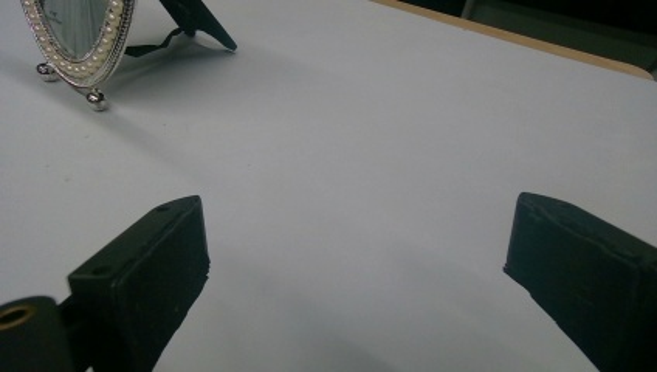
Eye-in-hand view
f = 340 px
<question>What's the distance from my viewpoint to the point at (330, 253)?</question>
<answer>Estimated at 15.8 cm.</answer>
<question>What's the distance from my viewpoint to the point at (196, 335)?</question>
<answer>Estimated at 12.6 cm.</answer>
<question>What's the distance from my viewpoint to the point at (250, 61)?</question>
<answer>Estimated at 28.1 cm.</answer>
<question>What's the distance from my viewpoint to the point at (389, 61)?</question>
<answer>Estimated at 30.7 cm.</answer>
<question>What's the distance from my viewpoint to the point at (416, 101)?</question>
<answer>Estimated at 26.2 cm.</answer>
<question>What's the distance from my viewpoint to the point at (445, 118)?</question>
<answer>Estimated at 25.0 cm.</answer>
